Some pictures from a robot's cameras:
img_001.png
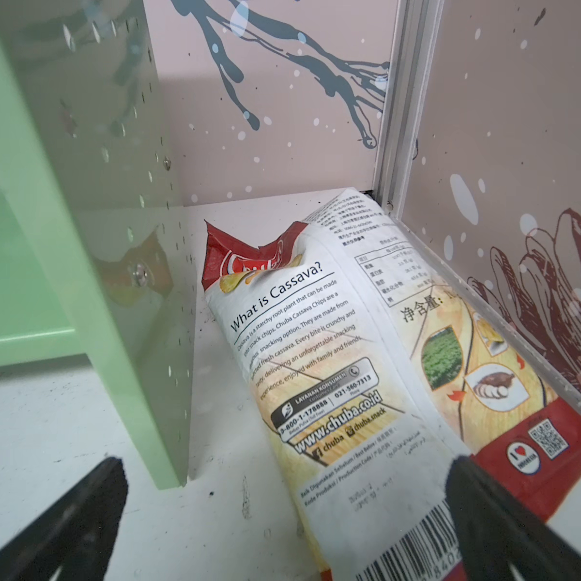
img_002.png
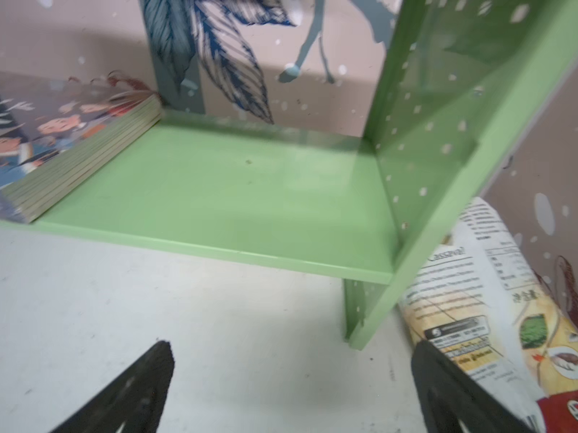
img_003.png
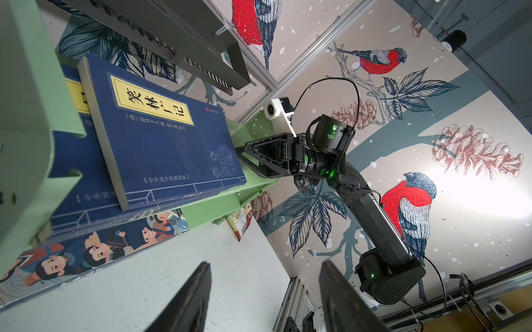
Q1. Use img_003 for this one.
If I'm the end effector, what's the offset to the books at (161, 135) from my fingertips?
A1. left by 109 mm; up by 22 mm; forward by 130 mm

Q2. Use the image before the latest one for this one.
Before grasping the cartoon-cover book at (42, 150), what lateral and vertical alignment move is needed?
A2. left by 176 mm; up by 47 mm

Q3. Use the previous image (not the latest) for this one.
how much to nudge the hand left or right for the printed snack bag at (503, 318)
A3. right by 202 mm

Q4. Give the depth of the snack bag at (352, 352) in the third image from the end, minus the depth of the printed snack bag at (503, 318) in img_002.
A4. -40 mm

